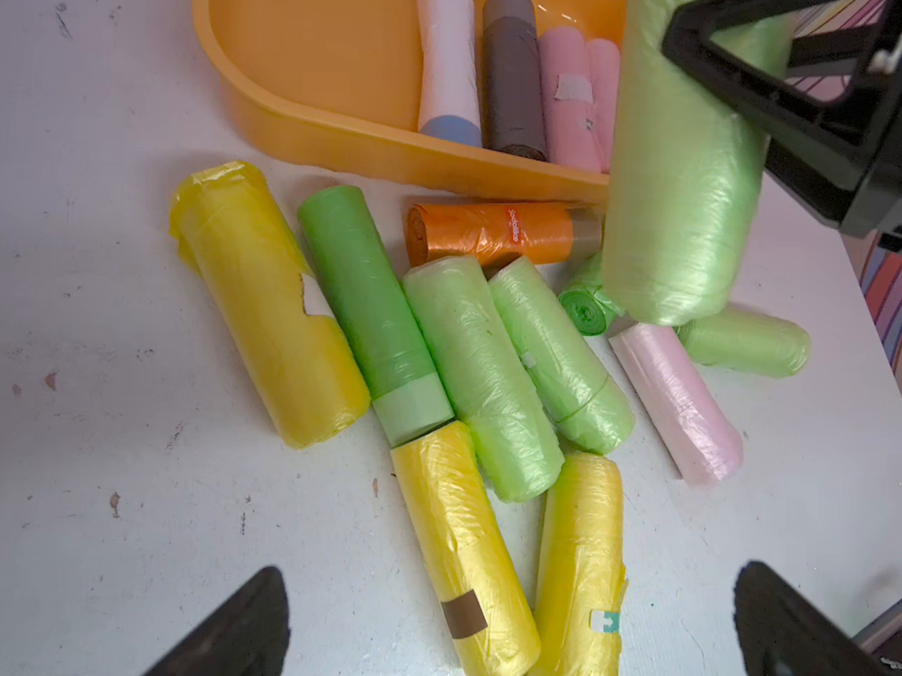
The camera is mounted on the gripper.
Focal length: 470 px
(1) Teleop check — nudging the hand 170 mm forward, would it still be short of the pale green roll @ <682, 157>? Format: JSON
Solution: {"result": false}
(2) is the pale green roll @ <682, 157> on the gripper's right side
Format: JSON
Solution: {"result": true}
